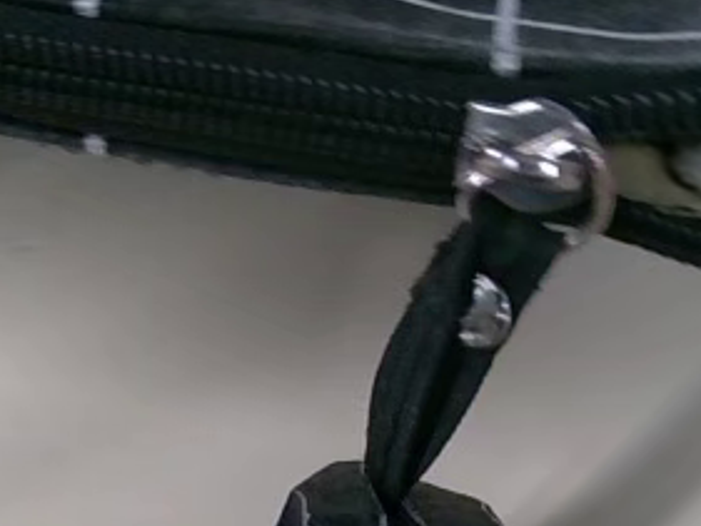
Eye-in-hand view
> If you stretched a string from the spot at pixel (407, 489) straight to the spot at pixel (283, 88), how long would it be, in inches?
Around 1.5 inches
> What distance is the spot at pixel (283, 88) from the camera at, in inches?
Around 3.6 inches
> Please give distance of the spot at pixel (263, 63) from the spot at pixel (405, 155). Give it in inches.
Around 0.6 inches
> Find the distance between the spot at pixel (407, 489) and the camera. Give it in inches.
Around 3.4 inches
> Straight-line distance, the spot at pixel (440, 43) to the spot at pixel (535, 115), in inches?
Around 0.5 inches
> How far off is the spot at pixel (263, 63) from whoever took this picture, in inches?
Around 3.6 inches
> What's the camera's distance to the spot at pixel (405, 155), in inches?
Around 3.5 inches
